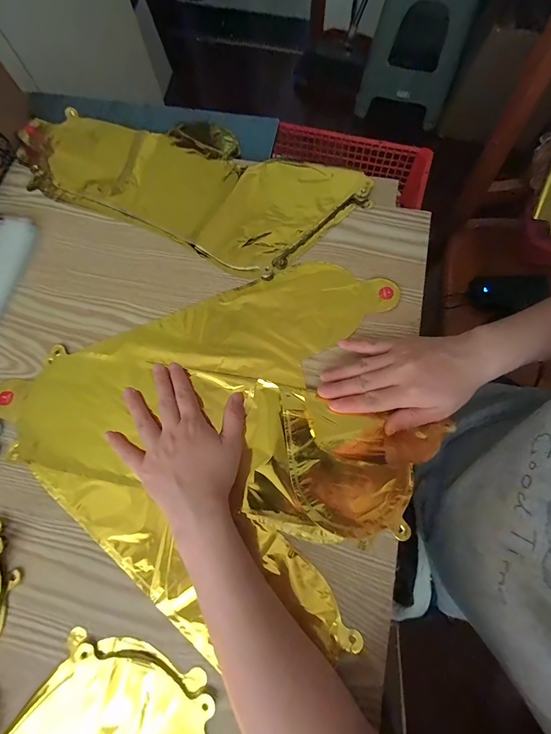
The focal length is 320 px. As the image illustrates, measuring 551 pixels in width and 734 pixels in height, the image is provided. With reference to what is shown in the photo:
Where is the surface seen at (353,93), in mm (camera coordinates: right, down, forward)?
(377, -1318, 1533)

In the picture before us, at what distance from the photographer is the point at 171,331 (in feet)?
1.14

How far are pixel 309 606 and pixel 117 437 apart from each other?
231mm

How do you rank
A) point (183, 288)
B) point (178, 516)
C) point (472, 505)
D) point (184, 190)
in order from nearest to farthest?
point (178, 516) < point (472, 505) < point (183, 288) < point (184, 190)

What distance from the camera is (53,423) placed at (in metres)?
0.32

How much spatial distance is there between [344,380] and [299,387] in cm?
4.7

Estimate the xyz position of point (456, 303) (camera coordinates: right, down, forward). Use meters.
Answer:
(0.394, -0.138, 0.694)

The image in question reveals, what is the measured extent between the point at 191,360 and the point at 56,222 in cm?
26.3

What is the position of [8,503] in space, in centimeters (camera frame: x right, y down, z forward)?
(-25.6, 13.1, 30.5)

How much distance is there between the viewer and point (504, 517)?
0.798ft

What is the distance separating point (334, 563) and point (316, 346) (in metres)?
0.20

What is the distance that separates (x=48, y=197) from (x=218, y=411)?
14.47 inches

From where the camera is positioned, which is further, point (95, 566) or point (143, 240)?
point (143, 240)

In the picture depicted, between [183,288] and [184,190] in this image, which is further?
[184,190]

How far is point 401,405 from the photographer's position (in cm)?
27.9

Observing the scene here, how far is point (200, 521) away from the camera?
9.74 inches

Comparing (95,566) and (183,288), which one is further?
(183,288)

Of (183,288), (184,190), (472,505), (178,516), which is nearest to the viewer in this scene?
(178,516)

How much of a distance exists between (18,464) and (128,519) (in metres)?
0.12

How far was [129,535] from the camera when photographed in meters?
0.29

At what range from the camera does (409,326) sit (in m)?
0.34

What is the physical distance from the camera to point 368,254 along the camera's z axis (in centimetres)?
36.6

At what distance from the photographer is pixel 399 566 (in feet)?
1.32
